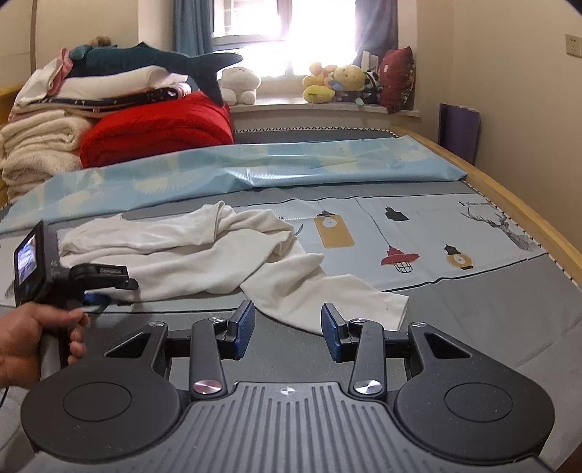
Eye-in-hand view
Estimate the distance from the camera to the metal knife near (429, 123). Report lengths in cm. The camera can't see the metal knife from here.
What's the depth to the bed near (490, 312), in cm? 34.6 cm
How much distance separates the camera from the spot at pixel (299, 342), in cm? 34.2 cm
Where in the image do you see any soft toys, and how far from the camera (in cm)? (338, 83), 127.1 cm
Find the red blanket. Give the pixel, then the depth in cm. (156, 131), 77.1 cm
